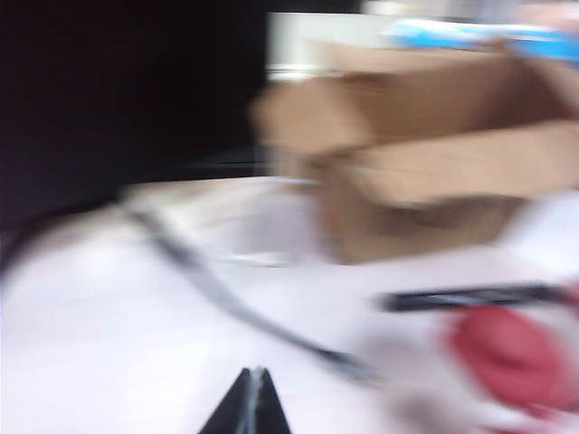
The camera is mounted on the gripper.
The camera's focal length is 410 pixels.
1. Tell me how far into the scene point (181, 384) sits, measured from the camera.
Point (181, 384) sits about 0.259 m away.
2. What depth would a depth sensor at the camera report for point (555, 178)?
Its depth is about 0.270 m.
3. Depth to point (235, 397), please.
Depth: 0.084 m.
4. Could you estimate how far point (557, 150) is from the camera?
I'd estimate 0.284 m.
